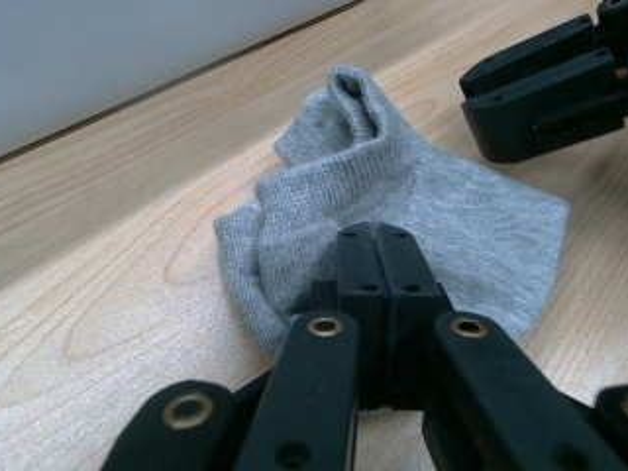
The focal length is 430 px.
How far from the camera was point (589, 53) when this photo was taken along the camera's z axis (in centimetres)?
11.1

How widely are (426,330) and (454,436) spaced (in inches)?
0.68

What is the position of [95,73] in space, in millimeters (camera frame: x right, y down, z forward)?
(-71, -52, 140)

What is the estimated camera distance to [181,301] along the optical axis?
117 mm

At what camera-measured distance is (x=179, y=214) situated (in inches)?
5.24

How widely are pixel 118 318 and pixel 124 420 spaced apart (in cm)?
2.6

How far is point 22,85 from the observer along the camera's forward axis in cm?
12.7

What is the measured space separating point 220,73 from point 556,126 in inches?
4.97

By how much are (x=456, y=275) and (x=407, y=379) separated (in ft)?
0.129

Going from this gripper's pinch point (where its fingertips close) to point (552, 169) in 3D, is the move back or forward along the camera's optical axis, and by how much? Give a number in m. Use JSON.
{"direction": "forward", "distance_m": 0.046}

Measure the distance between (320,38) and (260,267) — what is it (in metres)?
0.136

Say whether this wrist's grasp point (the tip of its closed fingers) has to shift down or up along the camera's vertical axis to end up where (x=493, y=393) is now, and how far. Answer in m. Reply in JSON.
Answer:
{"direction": "down", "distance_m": 0.018}

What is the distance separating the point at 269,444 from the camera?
47 millimetres

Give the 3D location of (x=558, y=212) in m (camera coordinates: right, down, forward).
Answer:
(0.068, -0.006, 0.116)

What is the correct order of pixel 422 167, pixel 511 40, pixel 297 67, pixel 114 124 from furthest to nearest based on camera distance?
pixel 511 40, pixel 297 67, pixel 114 124, pixel 422 167

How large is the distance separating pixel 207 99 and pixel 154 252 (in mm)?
70

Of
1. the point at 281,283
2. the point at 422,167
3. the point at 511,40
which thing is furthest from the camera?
the point at 511,40

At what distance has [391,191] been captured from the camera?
11.8 cm

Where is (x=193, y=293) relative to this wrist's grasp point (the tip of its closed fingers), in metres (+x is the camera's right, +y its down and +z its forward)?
(-0.047, 0.014, 0.007)

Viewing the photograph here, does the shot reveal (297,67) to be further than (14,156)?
Yes

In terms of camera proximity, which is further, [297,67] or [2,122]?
[297,67]

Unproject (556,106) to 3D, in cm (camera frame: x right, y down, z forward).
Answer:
(6.8, -3.6, 11.6)

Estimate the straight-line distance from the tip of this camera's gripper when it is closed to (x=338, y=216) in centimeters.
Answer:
1.0

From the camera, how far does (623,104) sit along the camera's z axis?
0.108 metres

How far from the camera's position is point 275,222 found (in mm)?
107

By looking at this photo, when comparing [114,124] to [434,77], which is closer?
[114,124]

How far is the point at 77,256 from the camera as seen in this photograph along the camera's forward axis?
0.122 metres
